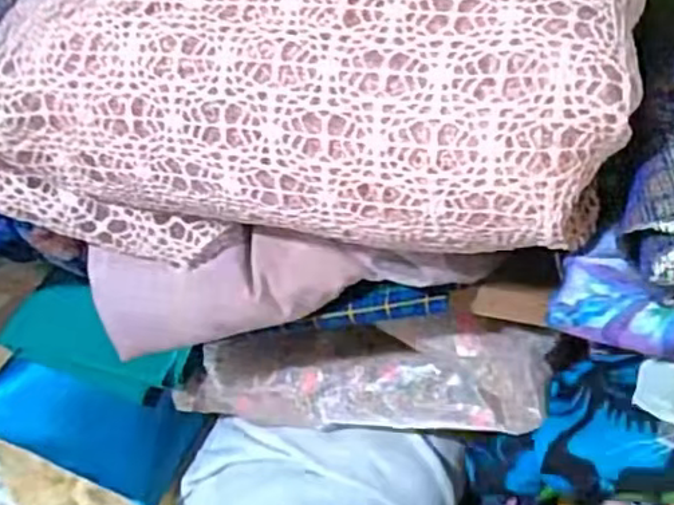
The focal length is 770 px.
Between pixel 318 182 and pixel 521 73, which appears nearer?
pixel 521 73

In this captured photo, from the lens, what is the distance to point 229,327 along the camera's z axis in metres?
0.394

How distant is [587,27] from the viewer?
0.268 m

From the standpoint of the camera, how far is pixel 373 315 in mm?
387

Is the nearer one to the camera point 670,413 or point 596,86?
point 596,86

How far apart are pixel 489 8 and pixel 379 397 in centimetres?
24.6

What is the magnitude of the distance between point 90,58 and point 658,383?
0.272 m

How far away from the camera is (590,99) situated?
0.257 m

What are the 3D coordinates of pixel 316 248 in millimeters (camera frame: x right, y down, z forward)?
(-9, -2, 375)

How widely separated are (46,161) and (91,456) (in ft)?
0.822

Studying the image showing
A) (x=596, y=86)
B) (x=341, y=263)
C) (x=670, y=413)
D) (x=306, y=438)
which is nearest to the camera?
(x=596, y=86)

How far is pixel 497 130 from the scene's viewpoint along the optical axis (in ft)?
0.880

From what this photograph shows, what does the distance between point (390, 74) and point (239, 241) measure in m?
0.146

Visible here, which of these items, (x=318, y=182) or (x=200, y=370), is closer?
(x=318, y=182)

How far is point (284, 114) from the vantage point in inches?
11.70

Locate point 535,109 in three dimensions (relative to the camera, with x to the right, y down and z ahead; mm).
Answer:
(69, -50, 263)

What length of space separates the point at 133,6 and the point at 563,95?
18.3 centimetres

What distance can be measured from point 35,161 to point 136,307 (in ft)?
0.287

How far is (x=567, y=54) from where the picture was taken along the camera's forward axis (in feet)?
0.861

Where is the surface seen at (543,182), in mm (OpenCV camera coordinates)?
(74, -25, 272)

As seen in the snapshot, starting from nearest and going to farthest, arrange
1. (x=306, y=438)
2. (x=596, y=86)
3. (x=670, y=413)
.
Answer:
(x=596, y=86), (x=670, y=413), (x=306, y=438)

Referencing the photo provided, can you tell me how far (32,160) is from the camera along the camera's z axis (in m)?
0.358

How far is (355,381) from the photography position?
17.91 inches
